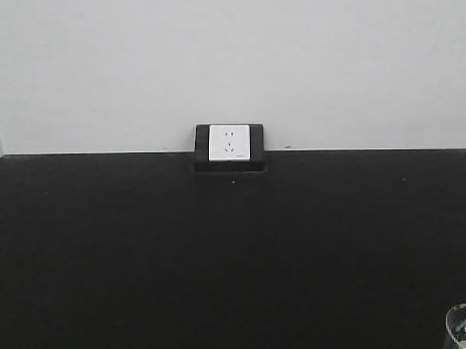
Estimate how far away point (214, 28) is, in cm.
99.4
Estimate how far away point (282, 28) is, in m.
1.00
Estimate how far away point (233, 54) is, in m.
1.02
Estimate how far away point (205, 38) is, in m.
1.00
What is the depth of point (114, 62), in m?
1.01
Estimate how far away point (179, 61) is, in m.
1.02
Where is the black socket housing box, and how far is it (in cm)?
(232, 147), 103.5 cm
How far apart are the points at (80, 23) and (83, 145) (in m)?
0.27
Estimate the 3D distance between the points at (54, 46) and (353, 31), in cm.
60.8
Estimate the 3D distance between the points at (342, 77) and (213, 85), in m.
0.28
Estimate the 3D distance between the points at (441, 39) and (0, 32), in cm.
89.6
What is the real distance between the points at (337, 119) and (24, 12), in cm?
67.7
